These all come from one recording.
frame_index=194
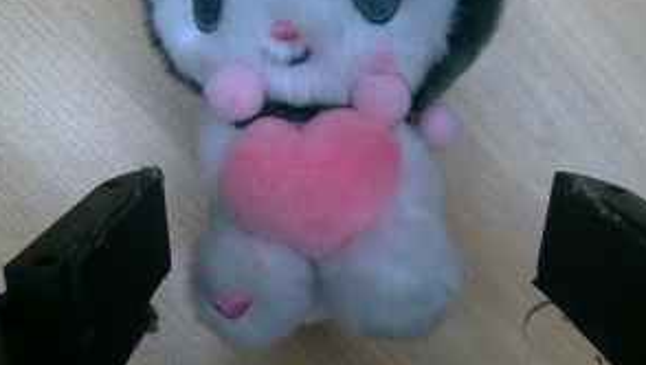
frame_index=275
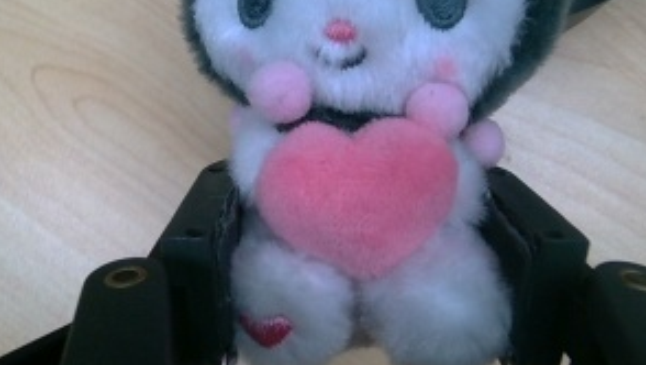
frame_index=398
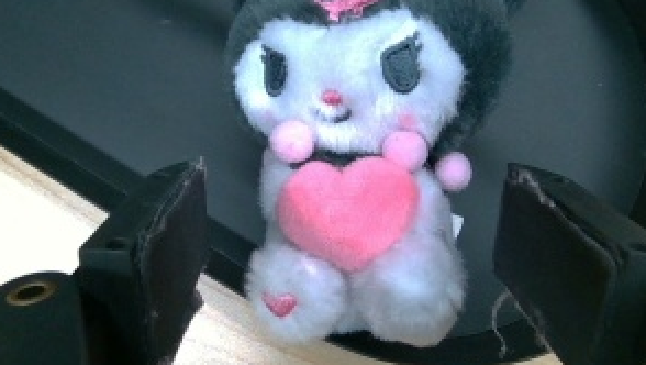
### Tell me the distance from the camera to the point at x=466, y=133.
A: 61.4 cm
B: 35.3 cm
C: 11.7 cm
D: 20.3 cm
C

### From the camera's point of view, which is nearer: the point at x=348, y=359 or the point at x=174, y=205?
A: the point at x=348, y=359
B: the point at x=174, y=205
B

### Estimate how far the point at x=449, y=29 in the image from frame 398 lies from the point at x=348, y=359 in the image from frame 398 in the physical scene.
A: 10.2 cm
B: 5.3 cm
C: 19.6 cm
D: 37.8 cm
A

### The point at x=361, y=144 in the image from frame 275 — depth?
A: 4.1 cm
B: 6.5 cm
B

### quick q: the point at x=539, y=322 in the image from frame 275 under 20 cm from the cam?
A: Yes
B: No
A

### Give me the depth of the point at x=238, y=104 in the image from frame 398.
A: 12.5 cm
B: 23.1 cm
A

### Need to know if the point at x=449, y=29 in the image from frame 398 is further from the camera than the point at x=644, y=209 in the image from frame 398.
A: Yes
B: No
B

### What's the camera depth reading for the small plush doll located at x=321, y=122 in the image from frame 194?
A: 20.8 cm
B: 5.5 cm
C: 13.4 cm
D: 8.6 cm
D

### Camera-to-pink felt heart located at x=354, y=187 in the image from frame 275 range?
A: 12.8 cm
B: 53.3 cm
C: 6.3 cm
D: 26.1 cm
C

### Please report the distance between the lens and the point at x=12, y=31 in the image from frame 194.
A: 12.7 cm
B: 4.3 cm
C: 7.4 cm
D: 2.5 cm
A

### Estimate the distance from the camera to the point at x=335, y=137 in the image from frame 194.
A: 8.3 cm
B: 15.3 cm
A

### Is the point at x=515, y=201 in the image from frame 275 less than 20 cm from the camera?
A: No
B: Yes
B

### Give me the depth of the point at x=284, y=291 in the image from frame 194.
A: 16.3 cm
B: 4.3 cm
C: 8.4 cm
C

